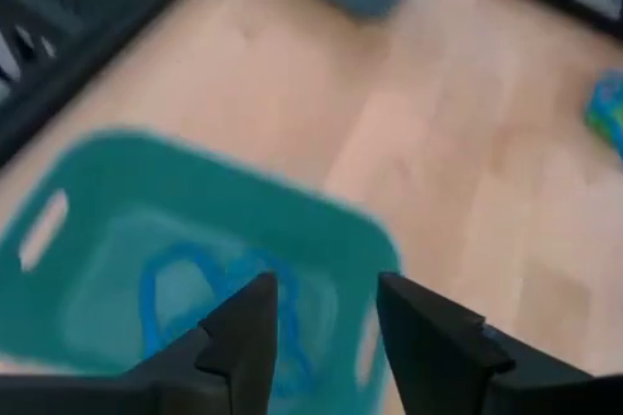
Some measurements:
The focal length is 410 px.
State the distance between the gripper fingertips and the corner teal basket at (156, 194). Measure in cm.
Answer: around 13.6 centimetres
